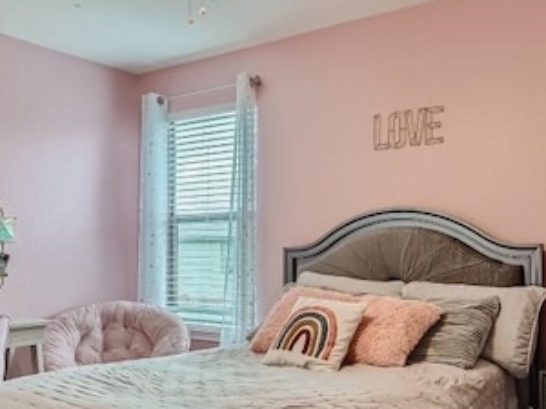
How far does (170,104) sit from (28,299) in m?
1.66

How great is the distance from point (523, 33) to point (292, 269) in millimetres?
1737

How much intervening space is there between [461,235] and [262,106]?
62.1 inches

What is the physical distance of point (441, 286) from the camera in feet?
9.83

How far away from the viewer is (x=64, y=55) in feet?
14.3

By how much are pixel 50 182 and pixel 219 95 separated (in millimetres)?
1246

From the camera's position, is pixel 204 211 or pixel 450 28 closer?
pixel 450 28

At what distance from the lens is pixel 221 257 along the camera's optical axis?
13.9 ft

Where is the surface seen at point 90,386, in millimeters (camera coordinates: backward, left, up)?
(-2163, 638, -638)

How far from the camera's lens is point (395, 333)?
262 cm

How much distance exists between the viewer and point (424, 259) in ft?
10.4

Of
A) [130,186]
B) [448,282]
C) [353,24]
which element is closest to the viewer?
[448,282]

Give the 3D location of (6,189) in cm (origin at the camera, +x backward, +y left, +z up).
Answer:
(-397, 163, 7)

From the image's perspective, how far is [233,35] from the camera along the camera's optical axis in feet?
13.2

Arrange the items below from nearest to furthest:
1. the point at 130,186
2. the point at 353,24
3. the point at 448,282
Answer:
1. the point at 448,282
2. the point at 353,24
3. the point at 130,186

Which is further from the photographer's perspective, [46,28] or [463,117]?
[46,28]

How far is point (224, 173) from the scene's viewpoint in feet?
14.0

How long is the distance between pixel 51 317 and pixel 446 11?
2987mm

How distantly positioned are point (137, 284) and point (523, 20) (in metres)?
3.05

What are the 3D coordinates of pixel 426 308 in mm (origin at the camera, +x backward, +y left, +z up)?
(-2721, -679, -460)

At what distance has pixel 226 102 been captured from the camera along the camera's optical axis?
430 cm

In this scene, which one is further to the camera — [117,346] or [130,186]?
[130,186]

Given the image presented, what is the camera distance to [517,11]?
314cm
